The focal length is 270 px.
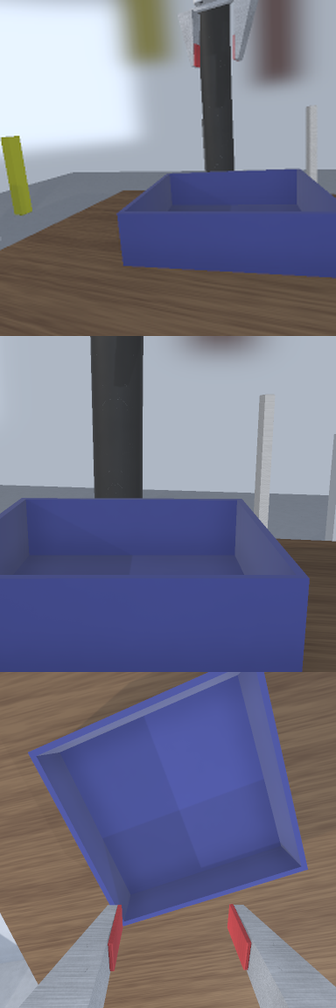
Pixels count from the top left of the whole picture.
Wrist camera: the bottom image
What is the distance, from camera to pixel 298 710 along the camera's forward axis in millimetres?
365

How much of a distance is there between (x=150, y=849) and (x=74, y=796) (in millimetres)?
140

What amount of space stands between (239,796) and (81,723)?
0.815ft

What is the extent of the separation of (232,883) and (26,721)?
1.203 feet

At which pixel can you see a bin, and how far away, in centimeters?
[178,796], 40.5 centimeters

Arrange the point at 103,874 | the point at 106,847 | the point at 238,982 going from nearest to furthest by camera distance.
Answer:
the point at 103,874, the point at 106,847, the point at 238,982

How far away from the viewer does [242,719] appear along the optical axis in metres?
0.367

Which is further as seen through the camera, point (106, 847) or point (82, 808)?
point (106, 847)

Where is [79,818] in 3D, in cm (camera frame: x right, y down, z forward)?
(-12.3, -3.0, 37.2)

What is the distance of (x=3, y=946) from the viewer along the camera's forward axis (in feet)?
4.910

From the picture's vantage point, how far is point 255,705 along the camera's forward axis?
0.321 metres

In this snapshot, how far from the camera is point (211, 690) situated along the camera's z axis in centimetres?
35.5

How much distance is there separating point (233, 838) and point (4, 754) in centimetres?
36.4

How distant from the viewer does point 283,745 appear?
38.2 cm

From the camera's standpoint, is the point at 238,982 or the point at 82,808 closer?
the point at 82,808

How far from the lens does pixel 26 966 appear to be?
1467 millimetres

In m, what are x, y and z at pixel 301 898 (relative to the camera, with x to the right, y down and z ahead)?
(0.230, 0.102, 0.472)

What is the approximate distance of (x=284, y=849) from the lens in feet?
1.381
